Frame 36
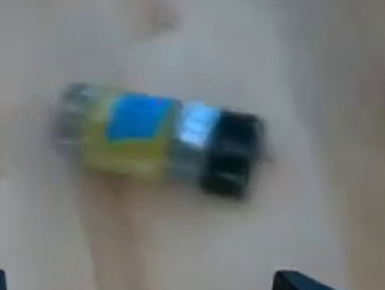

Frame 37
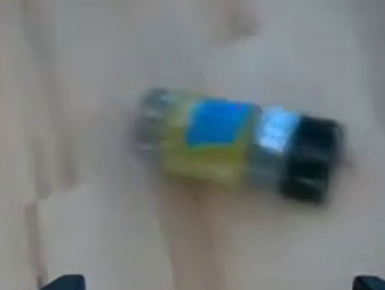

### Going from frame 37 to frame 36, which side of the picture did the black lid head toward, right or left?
left

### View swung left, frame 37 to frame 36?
no

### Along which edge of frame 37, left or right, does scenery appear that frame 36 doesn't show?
left

